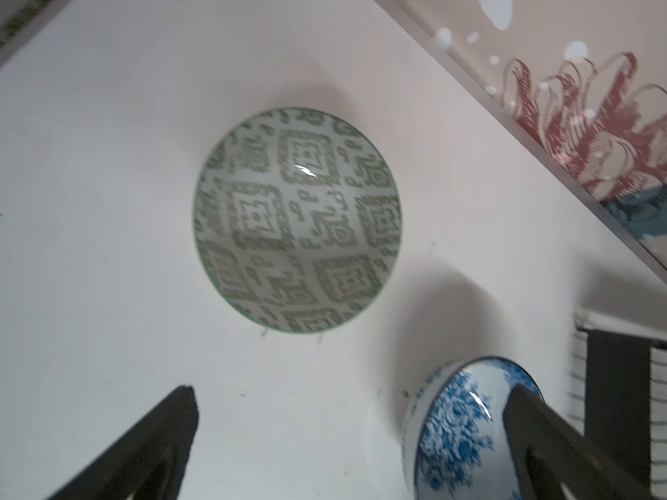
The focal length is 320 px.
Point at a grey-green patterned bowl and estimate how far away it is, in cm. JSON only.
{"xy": [298, 224], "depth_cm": 22.7}
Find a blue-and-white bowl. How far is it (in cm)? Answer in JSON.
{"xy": [454, 449], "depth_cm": 24.8}
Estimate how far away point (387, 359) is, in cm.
24.7
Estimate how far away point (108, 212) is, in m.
0.189
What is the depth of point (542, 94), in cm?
32.9
